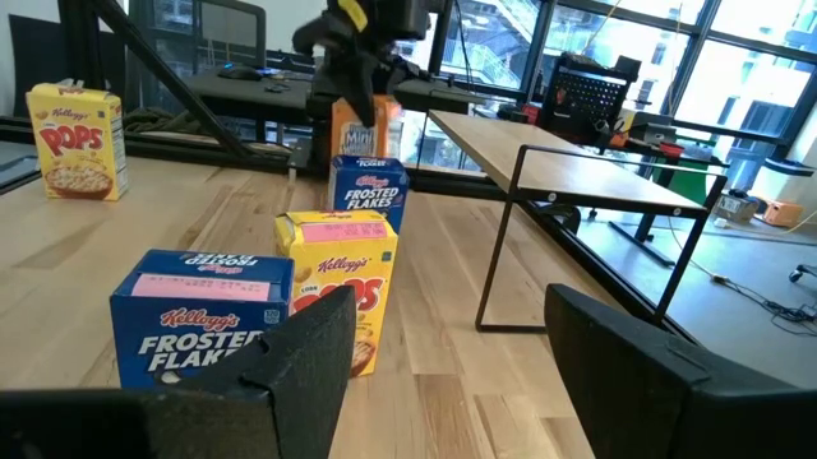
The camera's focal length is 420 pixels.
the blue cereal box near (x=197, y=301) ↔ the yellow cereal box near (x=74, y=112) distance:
43.6 cm.
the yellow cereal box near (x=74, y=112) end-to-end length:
12.9 cm.
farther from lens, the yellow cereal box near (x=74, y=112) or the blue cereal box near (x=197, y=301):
The yellow cereal box.
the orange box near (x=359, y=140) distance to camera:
49.9 cm.
